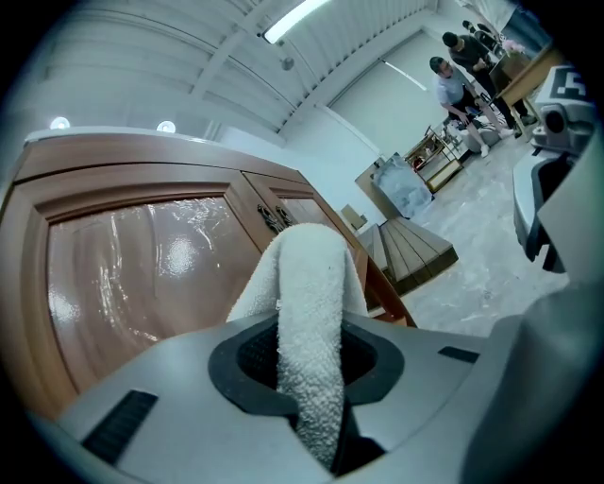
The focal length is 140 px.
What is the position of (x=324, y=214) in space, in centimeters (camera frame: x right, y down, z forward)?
(6.2, -7.2, 38.1)

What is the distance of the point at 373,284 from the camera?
0.415 m

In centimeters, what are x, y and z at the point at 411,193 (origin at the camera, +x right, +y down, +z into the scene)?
(154.9, -66.5, 165.7)

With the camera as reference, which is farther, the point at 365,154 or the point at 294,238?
the point at 365,154

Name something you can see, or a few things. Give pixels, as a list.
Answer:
- white terry cloth (312, 303)

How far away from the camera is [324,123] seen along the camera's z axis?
2.412m

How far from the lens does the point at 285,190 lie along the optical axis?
286 mm

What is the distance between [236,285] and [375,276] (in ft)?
1.365

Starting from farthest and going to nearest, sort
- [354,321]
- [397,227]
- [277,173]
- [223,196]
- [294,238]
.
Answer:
1. [397,227]
2. [277,173]
3. [223,196]
4. [294,238]
5. [354,321]

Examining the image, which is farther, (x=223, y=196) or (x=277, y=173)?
(x=277, y=173)

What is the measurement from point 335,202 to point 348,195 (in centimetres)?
30.4

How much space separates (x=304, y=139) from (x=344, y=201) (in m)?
1.613

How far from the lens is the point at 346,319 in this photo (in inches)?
3.06

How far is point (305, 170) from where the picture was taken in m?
2.880

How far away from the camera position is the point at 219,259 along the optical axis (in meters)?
0.113

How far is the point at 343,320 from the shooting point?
0.077 m

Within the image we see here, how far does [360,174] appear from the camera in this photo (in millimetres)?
2415

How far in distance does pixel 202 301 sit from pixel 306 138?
3.408 meters
